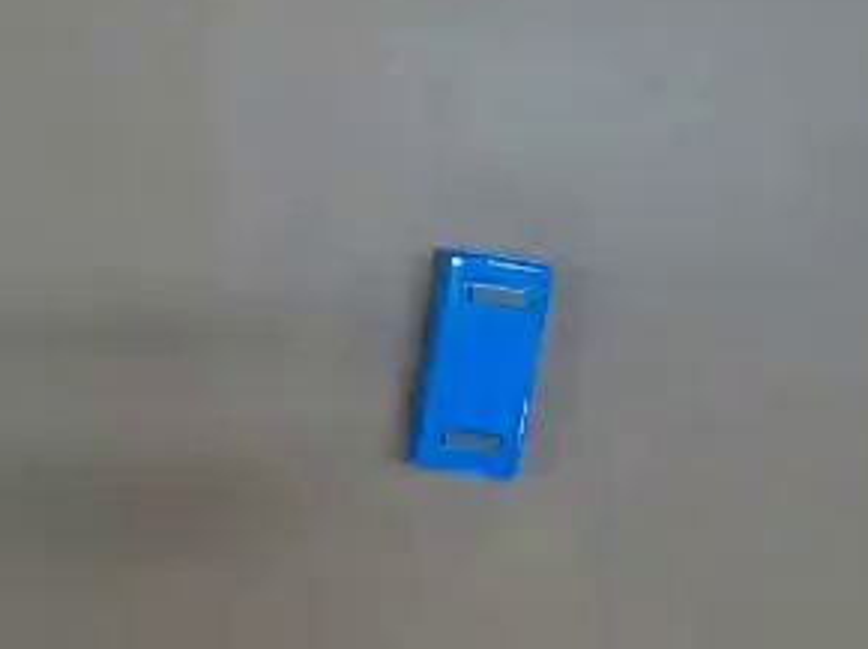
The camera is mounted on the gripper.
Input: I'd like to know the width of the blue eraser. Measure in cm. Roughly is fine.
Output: 6 centimeters
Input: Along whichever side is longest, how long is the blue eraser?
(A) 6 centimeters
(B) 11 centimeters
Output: (B)
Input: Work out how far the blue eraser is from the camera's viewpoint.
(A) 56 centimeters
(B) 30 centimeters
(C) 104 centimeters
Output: (A)
